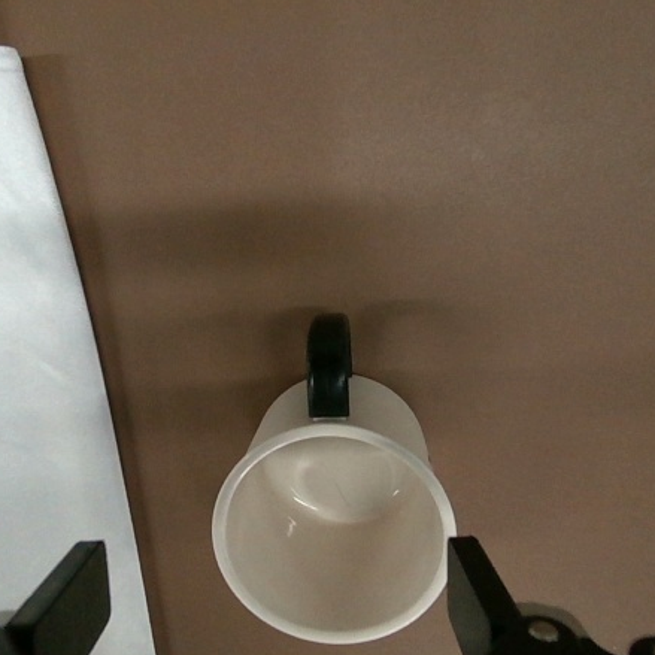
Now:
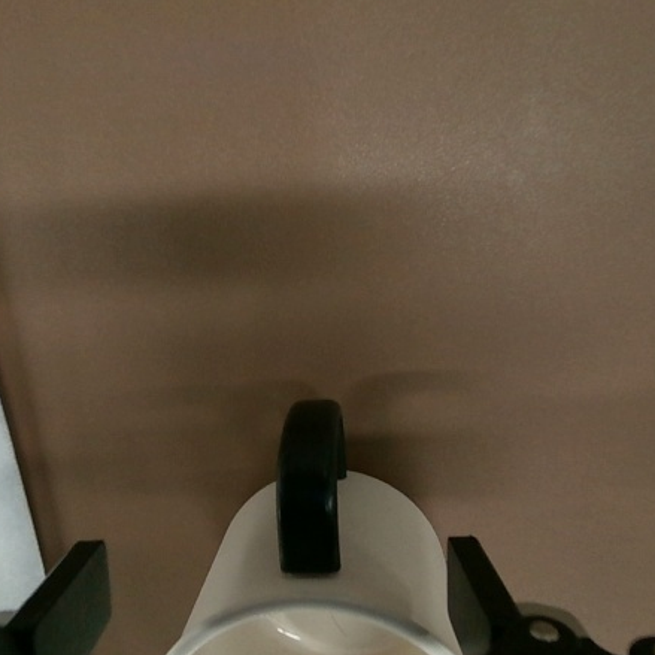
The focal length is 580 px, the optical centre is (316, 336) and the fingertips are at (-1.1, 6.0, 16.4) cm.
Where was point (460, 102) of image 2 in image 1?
[437, 98]
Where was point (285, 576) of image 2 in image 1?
[311, 420]
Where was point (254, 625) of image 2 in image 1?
[279, 496]
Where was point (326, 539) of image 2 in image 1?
[339, 395]
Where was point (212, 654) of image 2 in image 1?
[253, 494]
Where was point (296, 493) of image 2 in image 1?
[318, 370]
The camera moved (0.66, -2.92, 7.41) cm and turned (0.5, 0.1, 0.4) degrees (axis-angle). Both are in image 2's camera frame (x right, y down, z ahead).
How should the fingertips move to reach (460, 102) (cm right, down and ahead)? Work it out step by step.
Same point in image 1: (437, 98)
Lens distortion: small
Corrected for the turn = (437, 98) rotated by (-0.5, -0.1, -0.4) degrees = (434, 103)
Parallax in x = 434 - 460 = -26 px
Pixels from centre = 434 - 316 = 118 px
Depth = (focal length * move right - pixels from centre * move ahead) / parallax = (580 * 0.66 - 118 * 7.41) / (-26) = (382.8 - 874.38) / (-26) = -491.58 / (-26) = 18.9 cm
Right of the camera = (x - centre x) * depth / focal length = (460 - 316) * 18.9 / 580 = 4.7 cm
Down from the camera = (y - centre y) * depth / focal length = (102 - 336) * 18.9 / 580 = -7.6 cm
From the fingertips = (right, down, depth) - fingertips = (4.7, -7.6, 18.9) - (-1.1, 6.0, 16.4) = (5.8, -13.6, 2.5) cm
Would closing now pinch that exact spot? no
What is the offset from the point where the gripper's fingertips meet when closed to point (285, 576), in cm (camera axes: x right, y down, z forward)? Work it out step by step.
Same point in image 1: (311, 420)
Lens distortion: small
Corrected for the turn = (311, 420) rotated by (-0.5, -0.1, -0.4) degrees = (311, 425)
Parallax in y = 425 - 576 = -151 px
Pixels from centre = 425 - 336 = 89 px
Depth = (focal length * move down - pixels from centre * move ahead) / parallax = (580 * (-2.92) - 89 * 7.41) / (-151) = (-1693.6 - 659.49) / (-151) = -2353.09 / (-151) = 15.6 cm
Right of the camera = (x - centre x) * depth / focal length = (285 - 316) * 15.6 / 580 = -0.8 cm
Down from the camera = (y - centre y) * depth / focal length = (576 - 336) * 15.6 / 580 = 6.5 cm
From the fingertips = (right, down, depth) - fingertips = (-0.8, 6.5, 15.6) - (-1.1, 6.0, 16.4) = (0.3, 0.5, -0.8) cm
Would closing now pinch that exact spot? yes
